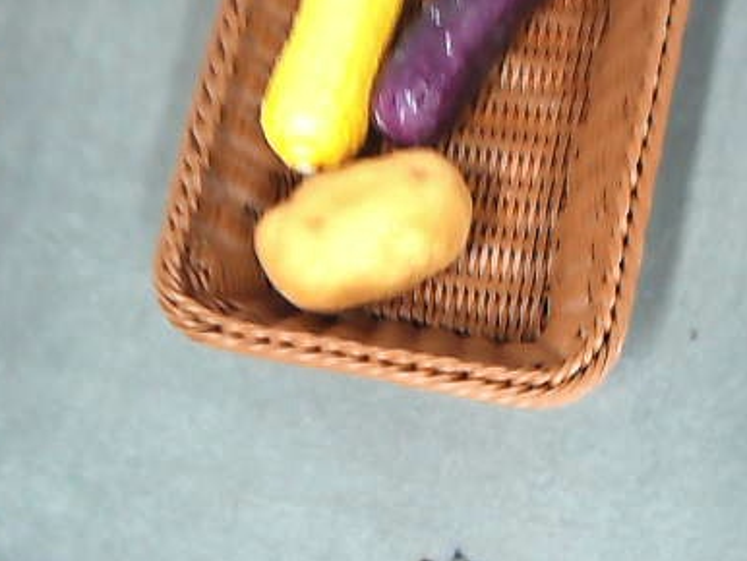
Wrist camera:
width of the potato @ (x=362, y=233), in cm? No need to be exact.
I'd estimate 6cm.
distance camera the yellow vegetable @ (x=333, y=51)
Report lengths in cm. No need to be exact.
Somewhere near 38cm.
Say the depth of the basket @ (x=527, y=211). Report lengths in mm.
It's 406mm away.
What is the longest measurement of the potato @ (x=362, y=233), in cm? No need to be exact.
About 9cm.
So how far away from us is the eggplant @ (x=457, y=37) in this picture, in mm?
About 373mm from the camera.
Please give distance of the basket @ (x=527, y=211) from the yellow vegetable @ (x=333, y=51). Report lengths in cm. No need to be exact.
Around 11cm, point to point.
